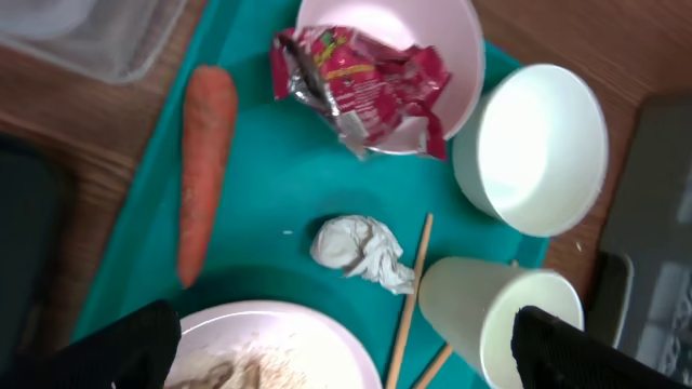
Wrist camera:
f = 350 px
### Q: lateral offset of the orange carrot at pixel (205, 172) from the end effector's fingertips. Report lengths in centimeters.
About 8.0 centimeters left.

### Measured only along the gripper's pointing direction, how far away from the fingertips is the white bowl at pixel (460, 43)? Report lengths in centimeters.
16.4 centimeters along the approach axis.

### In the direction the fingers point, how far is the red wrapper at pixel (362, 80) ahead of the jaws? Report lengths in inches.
5.1 inches.

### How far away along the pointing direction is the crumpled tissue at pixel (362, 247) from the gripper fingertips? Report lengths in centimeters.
The crumpled tissue at pixel (362, 247) is 11.5 centimeters ahead.

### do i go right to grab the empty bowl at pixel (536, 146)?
yes

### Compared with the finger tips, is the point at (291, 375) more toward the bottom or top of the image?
The point at (291, 375) is nearer the bottom of the image than the finger tips.

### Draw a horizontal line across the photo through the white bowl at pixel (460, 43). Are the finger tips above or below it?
The finger tips appear below the white bowl at pixel (460, 43) in the photo.

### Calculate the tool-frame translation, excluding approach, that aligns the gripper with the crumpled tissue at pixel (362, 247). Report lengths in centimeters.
To center the crumpled tissue at pixel (362, 247) on the tool axis, the gripper moves 1.0 centimeters right and 5.6 centimeters down.

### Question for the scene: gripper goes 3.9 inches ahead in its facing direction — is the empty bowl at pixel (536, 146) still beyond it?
yes

